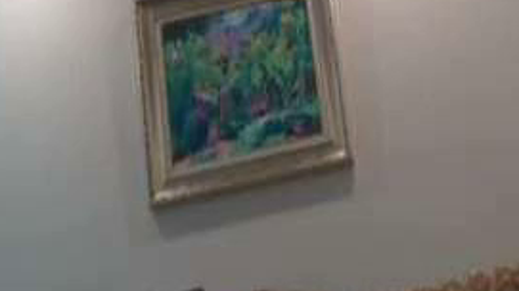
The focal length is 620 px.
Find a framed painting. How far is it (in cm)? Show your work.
Position in the image: (244, 81)
Opposite edges: (142, 98), (339, 68)
Size in pixels = √((339 − 142)² + (98 − 68)²) = 199 px
Physical size ≈ 77.8 cm
Depth = focal length × physical size / size in pixels = 620 × 77.8 / 199 = 242.4 cm
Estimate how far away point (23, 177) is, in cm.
241.8
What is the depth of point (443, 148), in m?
2.387
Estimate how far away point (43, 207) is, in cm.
238.8
